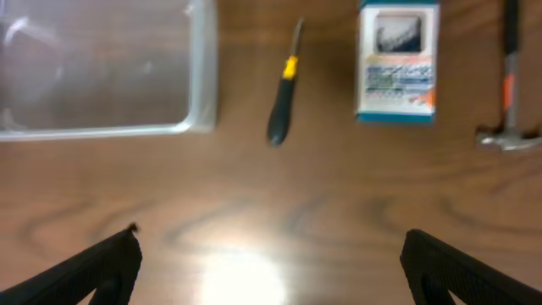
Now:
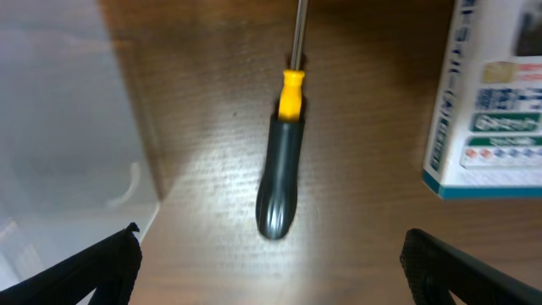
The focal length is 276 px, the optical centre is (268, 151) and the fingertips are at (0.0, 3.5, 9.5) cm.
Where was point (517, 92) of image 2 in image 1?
[381, 69]
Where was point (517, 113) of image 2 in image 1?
[382, 77]
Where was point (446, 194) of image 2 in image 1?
[362, 117]
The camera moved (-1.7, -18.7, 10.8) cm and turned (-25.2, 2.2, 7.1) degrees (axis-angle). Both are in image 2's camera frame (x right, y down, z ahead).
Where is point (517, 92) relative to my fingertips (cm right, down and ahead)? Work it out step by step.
In image 1: (381, 69)
Lens distortion: small
With the camera's turn undone = (381, 69) rotated by (25.2, -2.2, -7.1) degrees = (377, -111)
Disparity in y = -111 - 92 = -203 px
Pixels from centre = -111 - 151 = -262 px
Depth = (focal length * move down - pixels from centre * move ahead) / disparity = (276 * (-18.7) - (-262) * 10.8) / (-203) = (-5161.2 - (-2829.6)) / (-203) = -2331.6 / (-203) = 11.5 cm
Right of the camera = (x - centre x) * depth / focal length = (517 - 268) * 11.5 / 276 = 10.4 cm
Down from the camera = (y - centre y) * depth / focal length = (92 - 151) * 11.5 / 276 = -2.5 cm
Offset = (right, down, depth) - fingertips = (10.4, -2.5, 11.5) - (0.0, 3.5, 9.5) = (10.4, -6.0, 2.0) cm
Between the fingers? no
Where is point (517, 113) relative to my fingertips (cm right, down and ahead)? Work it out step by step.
In image 1: (382, 77)
Lens distortion: small
With the camera's turn undone = (382, 77) rotated by (25.2, -2.2, -7.1) degrees = (378, -98)
Disparity in y = -98 - 113 = -211 px
Pixels from centre = -98 - 151 = -249 px
Depth = (focal length * move down - pixels from centre * move ahead) / disparity = (276 * (-18.7) - (-249) * 10.8) / (-211) = (-5161.2 - (-2689.2)) / (-211) = -2472 / (-211) = 11.7 cm
Right of the camera: about 10.7 cm
Down from the camera: about -1.7 cm
Offset = (right, down, depth) - fingertips = (10.7, -1.7, 11.7) - (0.0, 3.5, 9.5) = (10.7, -5.2, 2.2) cm
Between the fingers? no
